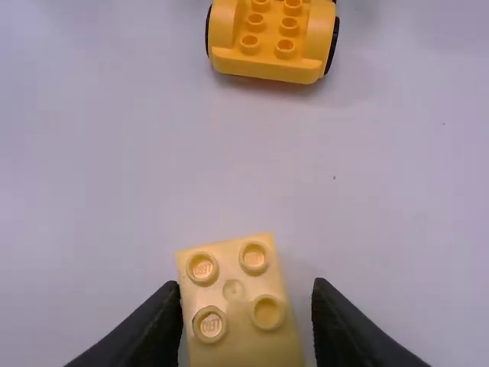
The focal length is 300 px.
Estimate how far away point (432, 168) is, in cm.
12.9
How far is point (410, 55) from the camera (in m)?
0.162
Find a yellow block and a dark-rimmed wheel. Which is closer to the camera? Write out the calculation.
Yellow block: at (238, 316), depth ≈ 8.5 cm
Dark-rimmed wheel: at (337, 19), depth ≈ 13.5 cm
Depths: 8.5 < 13.5
Closer: yellow block
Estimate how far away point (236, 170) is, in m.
0.129
